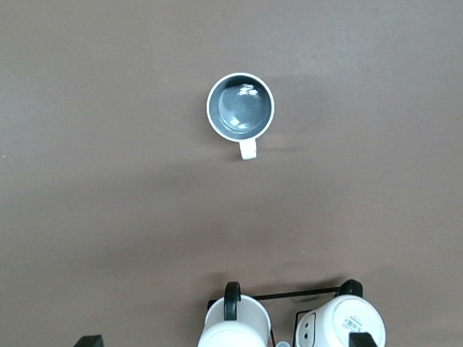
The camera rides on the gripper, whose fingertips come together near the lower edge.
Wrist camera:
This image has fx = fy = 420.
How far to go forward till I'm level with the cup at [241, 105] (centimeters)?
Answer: 41
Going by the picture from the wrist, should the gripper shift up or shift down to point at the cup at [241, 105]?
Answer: up
